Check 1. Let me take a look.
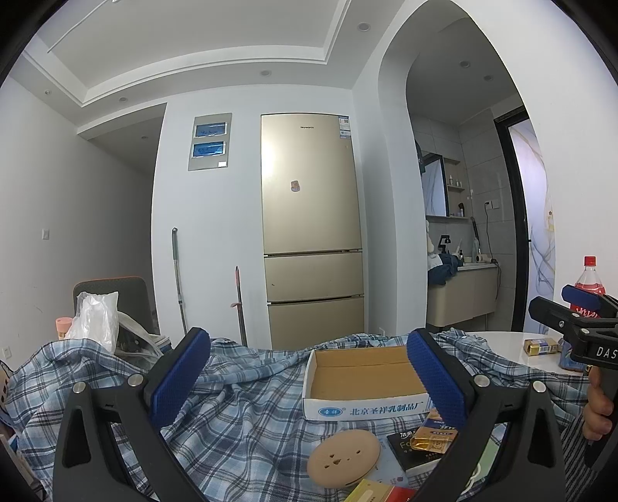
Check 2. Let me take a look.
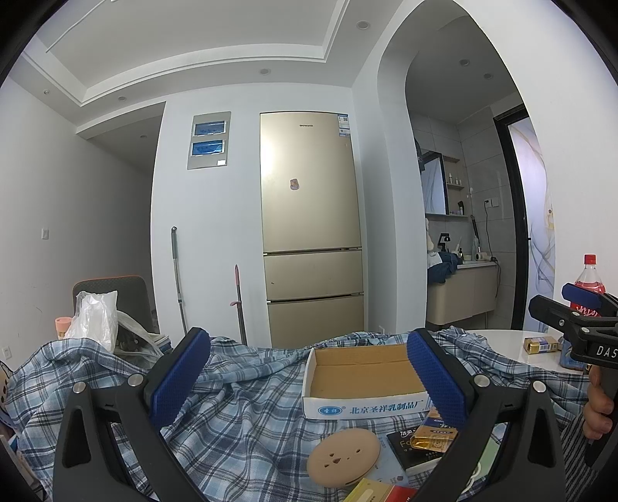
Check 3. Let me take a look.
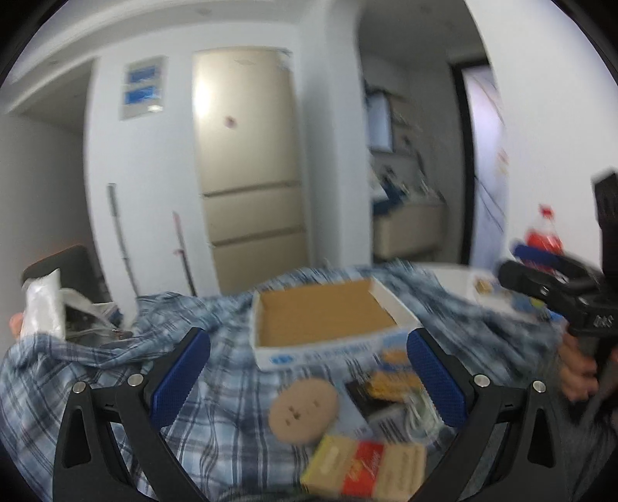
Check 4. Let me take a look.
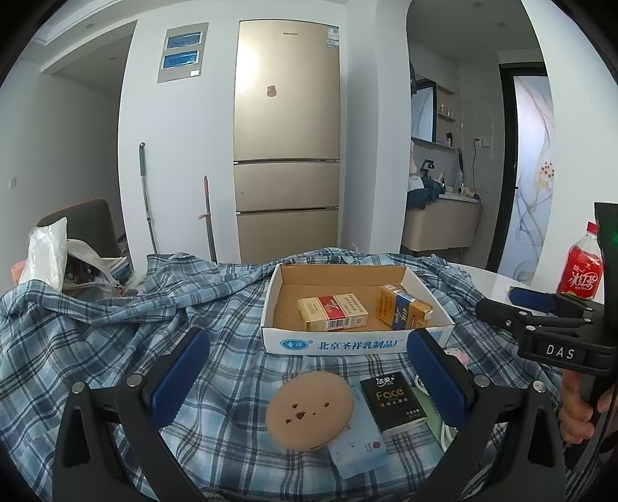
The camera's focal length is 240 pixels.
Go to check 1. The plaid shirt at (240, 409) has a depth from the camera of 0.29 meters.
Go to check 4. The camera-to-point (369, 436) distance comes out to 0.15 meters.
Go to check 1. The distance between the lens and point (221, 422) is 0.27 meters.
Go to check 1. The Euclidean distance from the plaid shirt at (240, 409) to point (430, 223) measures 2.01 meters.
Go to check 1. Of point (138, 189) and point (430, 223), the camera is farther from point (138, 189).
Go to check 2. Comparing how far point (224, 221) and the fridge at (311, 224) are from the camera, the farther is point (224, 221).
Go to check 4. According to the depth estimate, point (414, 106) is 1.67 meters from the camera.
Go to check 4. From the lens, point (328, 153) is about 1.09 meters away.
